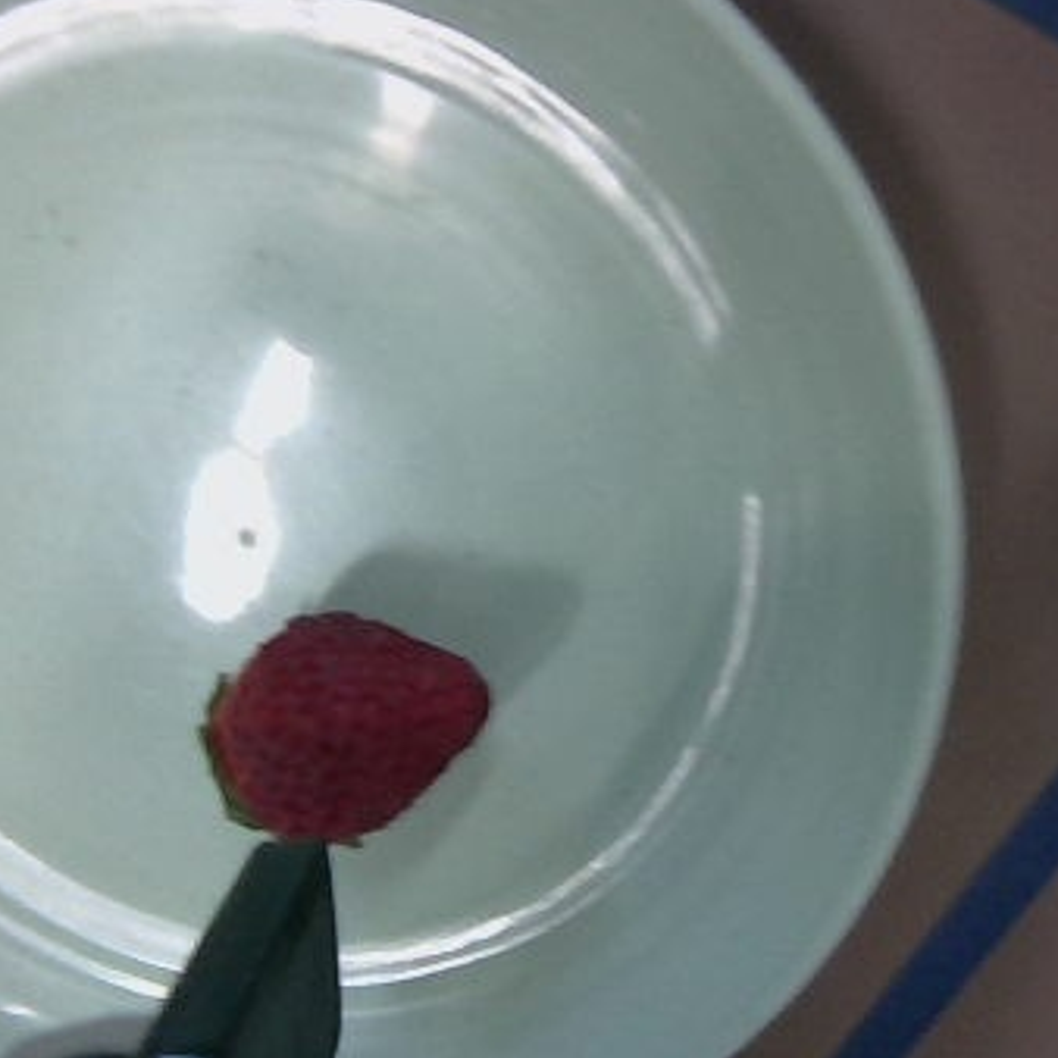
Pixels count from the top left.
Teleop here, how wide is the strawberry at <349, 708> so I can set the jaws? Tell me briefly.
Roughly 1.3 inches.
